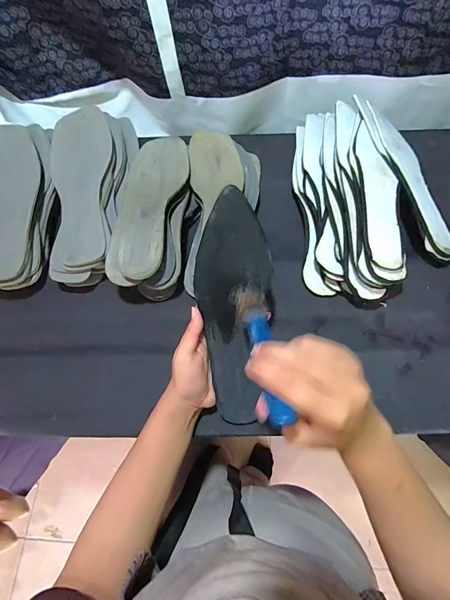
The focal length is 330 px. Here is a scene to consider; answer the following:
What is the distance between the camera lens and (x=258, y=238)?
337 mm

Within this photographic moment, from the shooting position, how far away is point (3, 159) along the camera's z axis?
48.7 centimetres

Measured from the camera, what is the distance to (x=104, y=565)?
332mm

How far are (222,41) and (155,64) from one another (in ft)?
0.428

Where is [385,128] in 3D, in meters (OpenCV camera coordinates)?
(0.248, -0.266, 0.496)

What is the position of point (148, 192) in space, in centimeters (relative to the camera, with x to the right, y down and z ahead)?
(-10.5, -15.0, 45.5)

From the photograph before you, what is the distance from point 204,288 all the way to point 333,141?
30.6 cm

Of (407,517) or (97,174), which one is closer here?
(407,517)

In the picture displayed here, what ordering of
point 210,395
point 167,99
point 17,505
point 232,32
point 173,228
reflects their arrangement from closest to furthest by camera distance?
1. point 210,395
2. point 173,228
3. point 232,32
4. point 167,99
5. point 17,505

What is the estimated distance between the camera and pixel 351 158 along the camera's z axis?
446 mm

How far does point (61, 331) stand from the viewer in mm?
510

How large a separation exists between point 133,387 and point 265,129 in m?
0.628

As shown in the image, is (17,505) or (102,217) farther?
(17,505)

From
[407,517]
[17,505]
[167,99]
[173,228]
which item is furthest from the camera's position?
[17,505]

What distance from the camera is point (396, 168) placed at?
0.462 m

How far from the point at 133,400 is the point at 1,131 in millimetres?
454

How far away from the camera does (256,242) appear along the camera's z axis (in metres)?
0.337

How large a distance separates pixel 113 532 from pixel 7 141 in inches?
20.98

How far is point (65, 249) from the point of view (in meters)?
0.447

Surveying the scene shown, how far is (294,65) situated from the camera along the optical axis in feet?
2.059

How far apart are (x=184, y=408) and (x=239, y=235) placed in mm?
195

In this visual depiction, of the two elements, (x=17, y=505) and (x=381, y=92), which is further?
(x=17, y=505)

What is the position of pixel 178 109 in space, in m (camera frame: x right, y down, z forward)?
(-0.099, -0.404, 0.687)
